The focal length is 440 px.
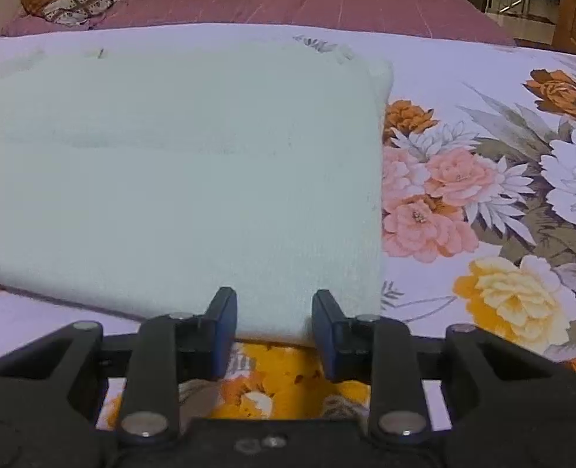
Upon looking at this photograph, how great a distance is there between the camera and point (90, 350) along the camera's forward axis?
81 mm

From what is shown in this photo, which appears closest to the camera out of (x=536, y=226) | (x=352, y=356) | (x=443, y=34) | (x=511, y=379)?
(x=511, y=379)

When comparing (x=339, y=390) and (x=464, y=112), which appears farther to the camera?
(x=464, y=112)

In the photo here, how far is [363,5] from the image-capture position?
1389mm

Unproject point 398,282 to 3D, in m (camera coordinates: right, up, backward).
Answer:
(0.049, -0.022, -0.192)

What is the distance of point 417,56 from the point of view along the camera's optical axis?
38.3 centimetres

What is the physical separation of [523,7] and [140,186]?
14.281 feet

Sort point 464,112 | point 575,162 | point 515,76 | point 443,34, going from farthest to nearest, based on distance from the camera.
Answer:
1. point 443,34
2. point 515,76
3. point 464,112
4. point 575,162

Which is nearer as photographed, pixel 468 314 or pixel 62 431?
pixel 62 431

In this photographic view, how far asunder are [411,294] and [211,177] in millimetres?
111

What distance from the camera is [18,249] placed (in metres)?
0.186

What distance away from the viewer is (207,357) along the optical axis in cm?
9.5

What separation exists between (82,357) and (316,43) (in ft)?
1.231

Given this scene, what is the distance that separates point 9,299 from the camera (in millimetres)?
179

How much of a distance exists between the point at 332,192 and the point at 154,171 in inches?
3.74

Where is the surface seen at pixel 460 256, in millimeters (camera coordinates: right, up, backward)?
(85, -12, -206)

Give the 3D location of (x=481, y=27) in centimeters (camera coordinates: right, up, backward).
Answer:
(65.3, 67.9, -125.7)

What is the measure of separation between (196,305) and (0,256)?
111mm

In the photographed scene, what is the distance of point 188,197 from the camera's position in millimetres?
207

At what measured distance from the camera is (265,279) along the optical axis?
0.541 ft

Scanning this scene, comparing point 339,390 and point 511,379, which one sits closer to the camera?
point 511,379

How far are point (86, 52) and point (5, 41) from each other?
0.175 meters

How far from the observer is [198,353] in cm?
9.4
